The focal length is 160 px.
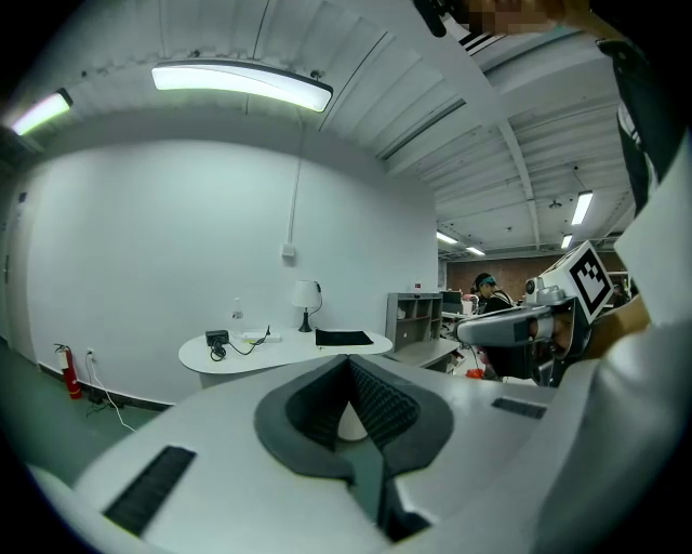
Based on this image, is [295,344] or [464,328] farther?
[295,344]

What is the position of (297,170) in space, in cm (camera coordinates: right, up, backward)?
(-40.2, 89.5, -118.0)

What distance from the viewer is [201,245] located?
0.864 metres

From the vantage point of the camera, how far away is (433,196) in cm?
213.3

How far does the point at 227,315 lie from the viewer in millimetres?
949

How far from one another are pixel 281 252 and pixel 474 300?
4.337m

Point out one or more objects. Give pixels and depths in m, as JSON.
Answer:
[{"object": "strip", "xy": [254, 338], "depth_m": 0.809}]

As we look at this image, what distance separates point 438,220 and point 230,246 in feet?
12.279

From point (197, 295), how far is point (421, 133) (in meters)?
2.361

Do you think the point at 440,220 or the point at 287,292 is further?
the point at 440,220

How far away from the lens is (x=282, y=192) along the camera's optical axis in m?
1.129

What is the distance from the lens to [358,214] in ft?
4.800

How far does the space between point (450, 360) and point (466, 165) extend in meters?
2.368

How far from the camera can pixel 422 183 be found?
201.3 cm

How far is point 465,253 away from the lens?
14.309ft

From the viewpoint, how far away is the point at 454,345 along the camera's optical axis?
64.82 inches

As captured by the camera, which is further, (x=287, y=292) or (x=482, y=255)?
(x=482, y=255)

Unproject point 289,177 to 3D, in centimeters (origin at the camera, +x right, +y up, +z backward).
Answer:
(-45.9, 80.5, -115.0)
